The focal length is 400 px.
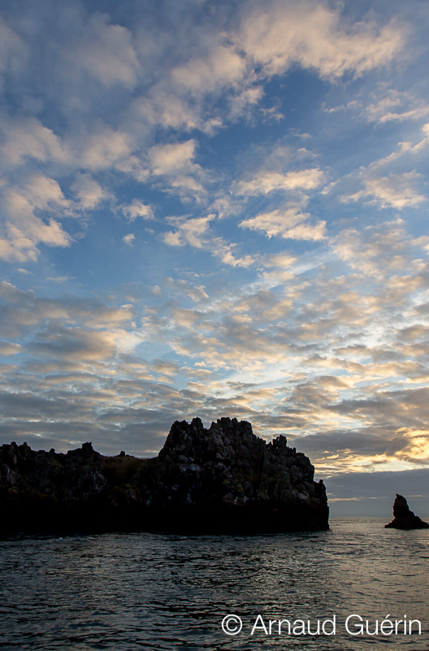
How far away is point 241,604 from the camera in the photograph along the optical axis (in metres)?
31.1

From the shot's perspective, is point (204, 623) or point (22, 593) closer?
point (204, 623)

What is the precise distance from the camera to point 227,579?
40.9 m

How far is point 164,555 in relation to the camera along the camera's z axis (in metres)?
59.9

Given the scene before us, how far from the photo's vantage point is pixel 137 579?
133 feet

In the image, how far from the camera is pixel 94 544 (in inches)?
2847

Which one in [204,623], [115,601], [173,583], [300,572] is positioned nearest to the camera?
[204,623]

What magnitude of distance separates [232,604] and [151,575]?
1587 cm

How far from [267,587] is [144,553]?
3009 cm

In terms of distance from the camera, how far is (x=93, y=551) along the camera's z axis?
204ft

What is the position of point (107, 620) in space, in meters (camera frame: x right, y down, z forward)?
(-6.95, 19.06, 25.77)

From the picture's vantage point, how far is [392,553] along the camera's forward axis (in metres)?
71.8

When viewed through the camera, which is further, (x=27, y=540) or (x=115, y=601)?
(x=27, y=540)

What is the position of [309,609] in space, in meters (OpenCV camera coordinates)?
(6.99, 20.86, 29.28)

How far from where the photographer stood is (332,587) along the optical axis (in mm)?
37750

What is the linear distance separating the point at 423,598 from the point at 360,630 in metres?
13.8

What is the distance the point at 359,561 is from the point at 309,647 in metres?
44.7

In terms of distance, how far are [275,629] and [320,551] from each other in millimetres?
52832

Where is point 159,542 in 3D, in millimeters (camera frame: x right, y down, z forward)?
(-10933, 43188, 79375)

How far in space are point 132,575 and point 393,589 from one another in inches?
1039

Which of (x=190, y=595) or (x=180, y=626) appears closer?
(x=180, y=626)

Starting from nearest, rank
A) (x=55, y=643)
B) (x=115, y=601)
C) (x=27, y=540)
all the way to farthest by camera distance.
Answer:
(x=55, y=643) → (x=115, y=601) → (x=27, y=540)

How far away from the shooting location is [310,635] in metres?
23.4
